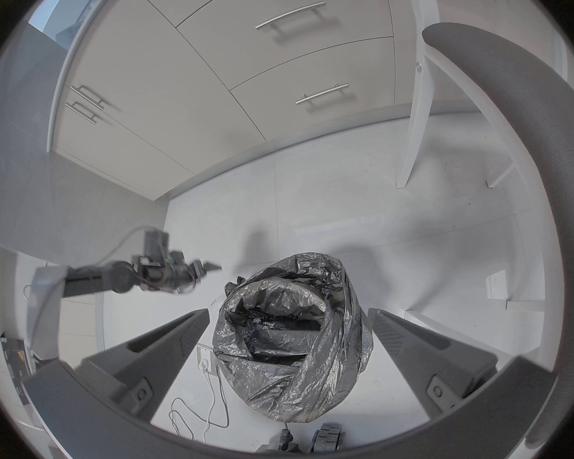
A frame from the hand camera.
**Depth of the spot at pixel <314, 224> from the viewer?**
51.6 cm

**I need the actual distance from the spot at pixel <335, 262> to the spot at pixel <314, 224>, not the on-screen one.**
27.5 cm

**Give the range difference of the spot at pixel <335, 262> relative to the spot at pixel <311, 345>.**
5.5 cm

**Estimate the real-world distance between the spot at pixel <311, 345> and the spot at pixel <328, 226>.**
35.6 cm

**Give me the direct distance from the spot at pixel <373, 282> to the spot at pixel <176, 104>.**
75.5 cm

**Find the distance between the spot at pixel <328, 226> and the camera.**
49.6 cm

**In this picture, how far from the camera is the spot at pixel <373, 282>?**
40.0 cm

